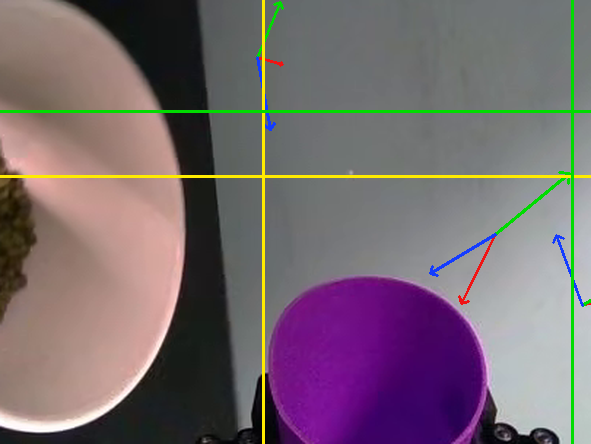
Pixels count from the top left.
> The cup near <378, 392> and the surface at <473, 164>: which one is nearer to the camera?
the cup near <378, 392>
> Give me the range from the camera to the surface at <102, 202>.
24.7 cm
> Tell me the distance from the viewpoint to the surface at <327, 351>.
16.5 cm
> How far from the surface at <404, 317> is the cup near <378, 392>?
2.6 cm
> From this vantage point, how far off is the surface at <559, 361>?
66.0 cm
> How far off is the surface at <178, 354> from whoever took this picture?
38.6 cm
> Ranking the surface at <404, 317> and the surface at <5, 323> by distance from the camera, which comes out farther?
the surface at <5, 323>
